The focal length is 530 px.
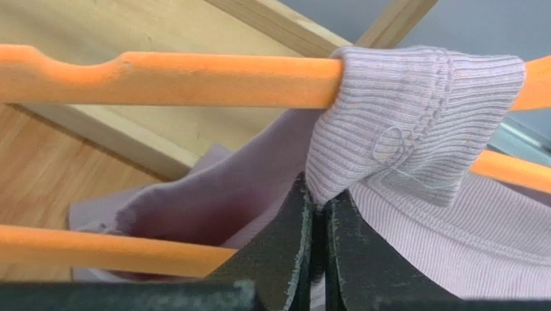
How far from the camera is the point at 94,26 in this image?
587mm

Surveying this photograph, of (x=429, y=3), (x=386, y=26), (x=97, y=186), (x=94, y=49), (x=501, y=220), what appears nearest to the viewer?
(x=501, y=220)

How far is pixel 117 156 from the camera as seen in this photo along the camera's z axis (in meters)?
0.550

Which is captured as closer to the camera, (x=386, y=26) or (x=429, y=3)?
(x=429, y=3)

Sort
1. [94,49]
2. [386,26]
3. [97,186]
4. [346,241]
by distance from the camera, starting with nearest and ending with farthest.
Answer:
[346,241] < [386,26] < [97,186] < [94,49]

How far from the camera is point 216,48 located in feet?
2.055

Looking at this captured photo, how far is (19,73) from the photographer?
112 mm

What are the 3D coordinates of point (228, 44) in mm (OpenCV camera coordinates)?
(-54, -133, 634)

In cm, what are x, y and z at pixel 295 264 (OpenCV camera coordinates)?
(0.3, 1.8, 8.9)

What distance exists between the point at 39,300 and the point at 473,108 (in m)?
0.100

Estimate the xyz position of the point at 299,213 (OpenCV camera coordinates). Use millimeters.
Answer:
(5, 12, 115)

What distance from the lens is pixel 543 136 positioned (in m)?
0.746

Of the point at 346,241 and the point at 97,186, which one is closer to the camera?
the point at 346,241

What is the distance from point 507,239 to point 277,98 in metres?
0.096

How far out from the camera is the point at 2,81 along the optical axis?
11.3 centimetres

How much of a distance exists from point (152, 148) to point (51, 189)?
0.102m

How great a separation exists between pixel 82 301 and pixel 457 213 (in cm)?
13.7

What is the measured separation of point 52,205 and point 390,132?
1.517ft

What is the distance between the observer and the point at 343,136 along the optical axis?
0.119m

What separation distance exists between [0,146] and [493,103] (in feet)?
1.657

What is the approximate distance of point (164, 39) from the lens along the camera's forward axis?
0.610 m

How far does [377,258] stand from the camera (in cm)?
9.0

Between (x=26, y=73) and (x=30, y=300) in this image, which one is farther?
(x=26, y=73)
